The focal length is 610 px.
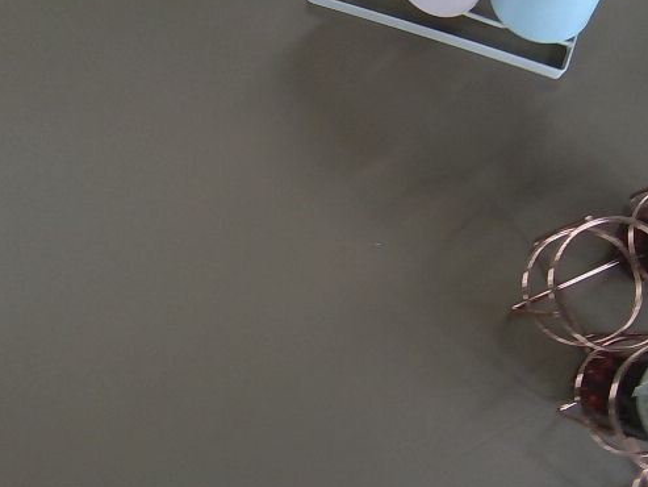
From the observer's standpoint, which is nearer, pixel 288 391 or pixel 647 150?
pixel 288 391

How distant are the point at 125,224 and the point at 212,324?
0.110 metres

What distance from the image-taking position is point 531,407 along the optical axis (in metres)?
0.516

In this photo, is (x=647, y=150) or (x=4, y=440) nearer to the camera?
(x=4, y=440)

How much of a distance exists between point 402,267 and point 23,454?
344 mm

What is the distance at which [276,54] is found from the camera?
1.766 feet

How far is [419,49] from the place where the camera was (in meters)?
0.541

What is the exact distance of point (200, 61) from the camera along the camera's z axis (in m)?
0.535

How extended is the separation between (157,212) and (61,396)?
16.8 cm

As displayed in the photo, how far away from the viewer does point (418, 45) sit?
54.1 centimetres

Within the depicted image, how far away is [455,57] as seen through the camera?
1.776ft

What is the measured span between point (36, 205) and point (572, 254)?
458 millimetres

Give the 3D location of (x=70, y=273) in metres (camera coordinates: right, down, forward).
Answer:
(-0.207, 0.025, 0.512)

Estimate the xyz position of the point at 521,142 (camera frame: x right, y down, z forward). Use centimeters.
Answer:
(17.5, -8.9, 53.9)

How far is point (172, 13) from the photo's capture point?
53.8cm

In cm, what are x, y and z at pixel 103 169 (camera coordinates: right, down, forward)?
(-18.3, -6.2, 52.2)

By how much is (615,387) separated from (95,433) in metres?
0.412

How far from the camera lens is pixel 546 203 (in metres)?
0.534

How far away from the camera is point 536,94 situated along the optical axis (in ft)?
1.784

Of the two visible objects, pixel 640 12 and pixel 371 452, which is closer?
pixel 371 452

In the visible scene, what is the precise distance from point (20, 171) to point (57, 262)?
0.081 meters
